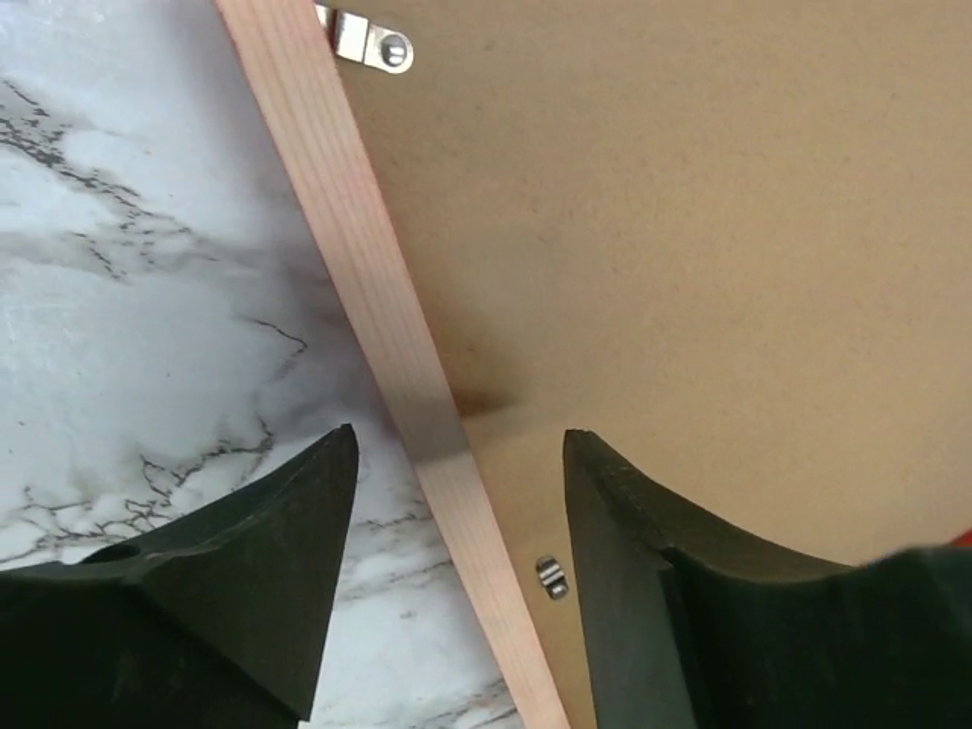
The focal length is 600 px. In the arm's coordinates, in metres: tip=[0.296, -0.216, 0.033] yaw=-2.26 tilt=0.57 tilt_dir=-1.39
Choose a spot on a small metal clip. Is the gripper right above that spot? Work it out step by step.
Small metal clip: at (552, 576)
Going straight down, the gripper lands at: (461, 442)
Gap right in the image ≈ 0.036 m
Gap up in the image ≈ -0.072 m
Image right, in the arm's axes = (cos(yaw), sin(yaw)) = (cos(-2.26), sin(-2.26)) = (-0.636, -0.772)
Image up, in the arm's axes = (-sin(yaw), cos(yaw)) = (0.772, -0.636)
Move = gap right * image right + gap up * image up = 0.036 * (-0.636, -0.772) + (-0.072) * (0.772, -0.636) = (-0.078, 0.018) m
Goal = tip + move = (0.296, -0.216) + (-0.078, 0.018) = (0.218, -0.198) m
Distance to move = sqrt((-0.078)^2 + 0.018^2) = 0.080 m
Lined up (within 0.02 m)? 0.080 >= 0.02, so no
